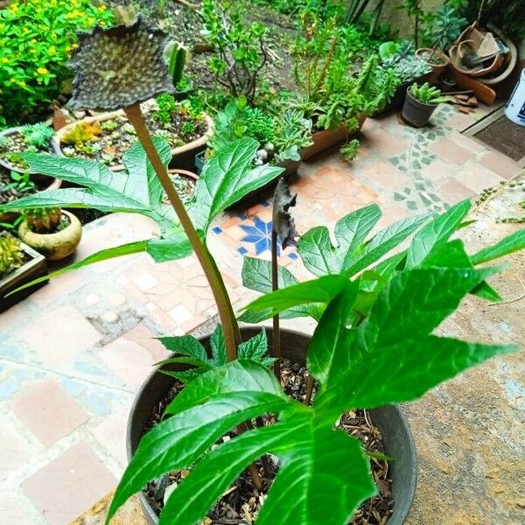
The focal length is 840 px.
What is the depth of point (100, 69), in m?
0.490
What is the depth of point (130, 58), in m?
0.490
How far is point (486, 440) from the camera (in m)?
0.890
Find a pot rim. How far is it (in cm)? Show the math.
Position in the image: (386, 408)
Opposite edges: (131, 413), (415, 452)
Apparent size = √((415 − 131)² + (452 − 413)²) = 287 px
True size ≈ 23.7 cm
Depth = focal length × true size / apparent size = 840 × 23.7 / 287 = 69.4 cm
